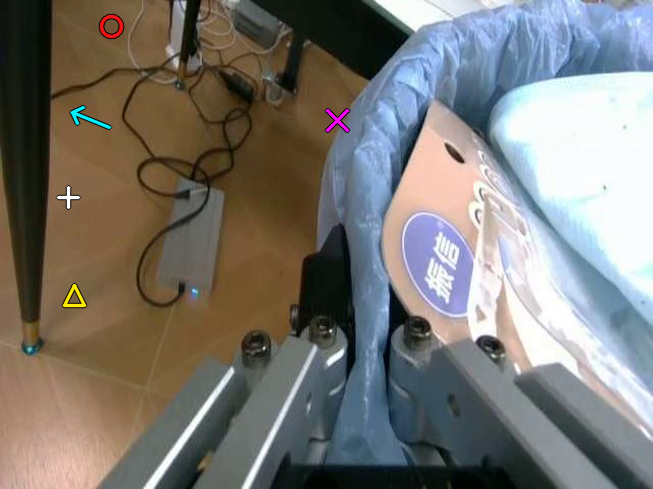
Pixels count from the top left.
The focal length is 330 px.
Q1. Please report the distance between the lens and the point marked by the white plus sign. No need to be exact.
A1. Roughly 831 mm.

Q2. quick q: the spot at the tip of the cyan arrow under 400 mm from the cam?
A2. no

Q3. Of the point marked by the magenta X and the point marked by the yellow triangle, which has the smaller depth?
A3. Going with the point marked by the yellow triangle.

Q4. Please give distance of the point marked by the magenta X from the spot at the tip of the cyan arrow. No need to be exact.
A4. Best guess: 969 mm.

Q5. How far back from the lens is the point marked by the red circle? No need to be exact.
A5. 1120 mm, roughly.

